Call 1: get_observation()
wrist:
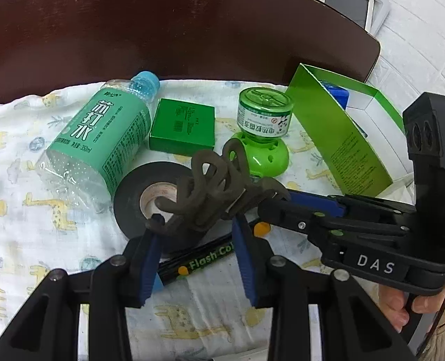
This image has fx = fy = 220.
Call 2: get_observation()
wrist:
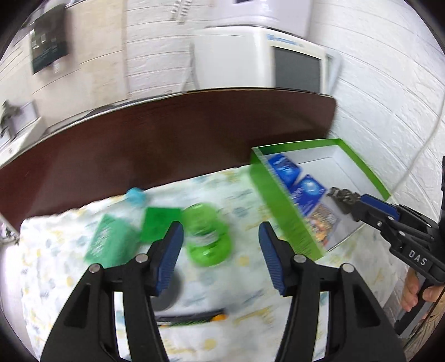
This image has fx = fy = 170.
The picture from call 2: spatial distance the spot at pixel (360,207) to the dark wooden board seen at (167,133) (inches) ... 10.1
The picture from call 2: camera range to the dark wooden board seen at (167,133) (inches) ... 8.5
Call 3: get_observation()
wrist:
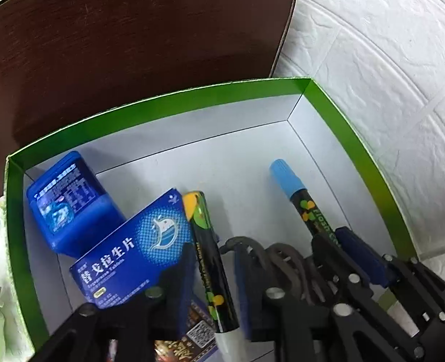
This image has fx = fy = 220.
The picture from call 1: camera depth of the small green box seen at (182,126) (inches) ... 7.6
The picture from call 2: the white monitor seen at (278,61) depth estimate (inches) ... 9.7
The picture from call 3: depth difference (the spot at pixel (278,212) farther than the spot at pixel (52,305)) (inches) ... 3.7
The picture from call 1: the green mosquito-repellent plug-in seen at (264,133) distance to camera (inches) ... 6.2
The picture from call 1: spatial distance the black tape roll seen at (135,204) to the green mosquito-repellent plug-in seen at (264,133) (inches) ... 4.3
